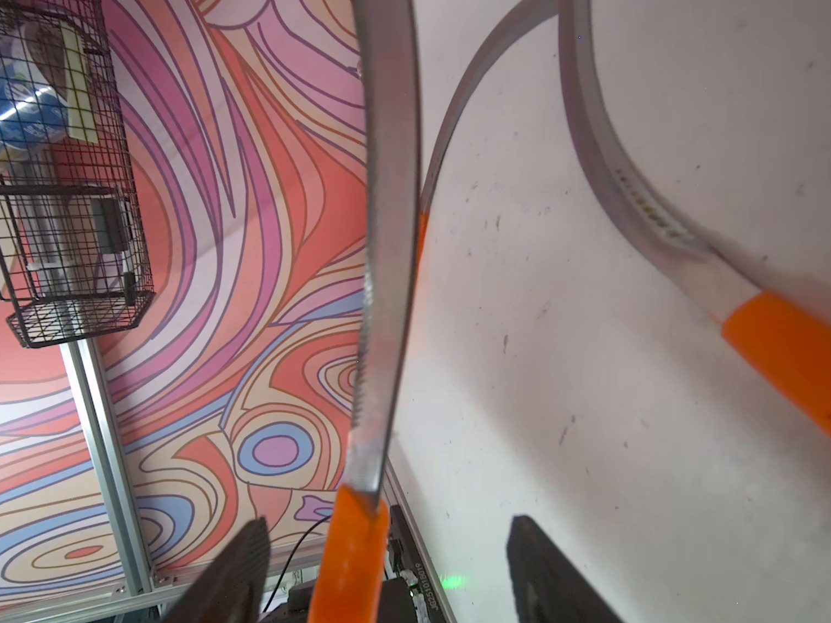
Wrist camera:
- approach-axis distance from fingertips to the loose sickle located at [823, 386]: 0.007 meters
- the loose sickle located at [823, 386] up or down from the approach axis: Up
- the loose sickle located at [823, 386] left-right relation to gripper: Right
